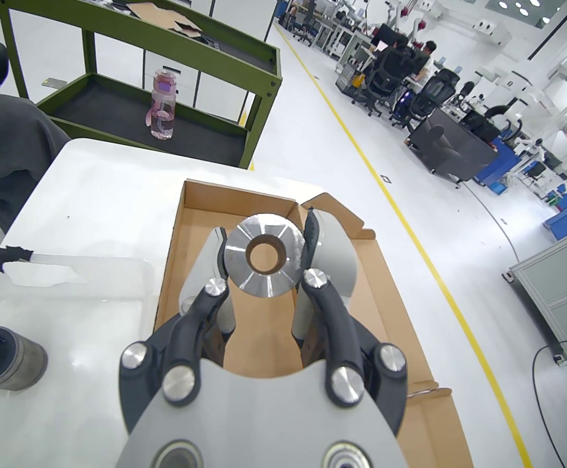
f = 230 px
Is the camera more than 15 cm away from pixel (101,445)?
yes
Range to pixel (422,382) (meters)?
Maybe 0.392 m.
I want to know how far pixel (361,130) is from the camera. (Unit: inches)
Approximately 119.4 in.
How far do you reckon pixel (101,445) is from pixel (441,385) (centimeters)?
Somewhere around 150.5 cm.
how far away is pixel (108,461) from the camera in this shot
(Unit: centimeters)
The depth is 20.8 cm.
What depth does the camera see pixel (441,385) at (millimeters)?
Its depth is about 1160 mm.
